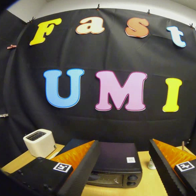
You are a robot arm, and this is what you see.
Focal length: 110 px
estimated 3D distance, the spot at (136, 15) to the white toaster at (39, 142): 130.7 cm.
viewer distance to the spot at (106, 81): 74.7 cm.
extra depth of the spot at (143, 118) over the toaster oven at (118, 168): 45.0 cm.
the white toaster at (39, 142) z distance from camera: 52.2 cm.
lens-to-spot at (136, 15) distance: 65.3 cm.
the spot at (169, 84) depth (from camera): 70.9 cm.
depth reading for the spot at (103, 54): 72.6 cm.
